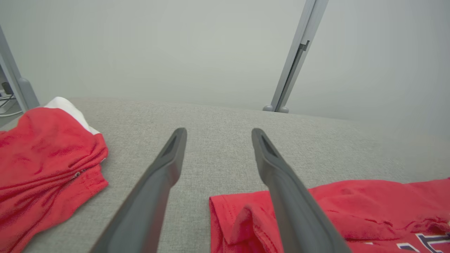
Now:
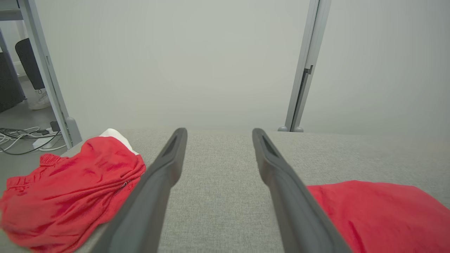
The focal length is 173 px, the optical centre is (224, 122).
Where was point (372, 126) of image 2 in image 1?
[355, 111]
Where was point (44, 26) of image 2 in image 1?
out of view
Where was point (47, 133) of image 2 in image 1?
[0, 95]
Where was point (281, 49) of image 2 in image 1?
[279, 18]
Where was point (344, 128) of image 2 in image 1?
[328, 111]
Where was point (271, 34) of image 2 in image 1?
out of view
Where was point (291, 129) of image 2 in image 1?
[276, 108]
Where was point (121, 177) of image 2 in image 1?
[71, 167]
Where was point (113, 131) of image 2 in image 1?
[62, 100]
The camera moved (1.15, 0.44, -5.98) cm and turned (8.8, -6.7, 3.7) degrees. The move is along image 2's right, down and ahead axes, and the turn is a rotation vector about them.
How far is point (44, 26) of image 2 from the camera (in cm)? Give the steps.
In image 1: out of view, so can't triangulate
Estimated depth: about 60.8 cm
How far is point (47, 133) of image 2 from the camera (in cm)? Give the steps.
In image 1: (0, 95)
Lens distortion: too large to triangulate
Estimated depth: about 109.2 cm
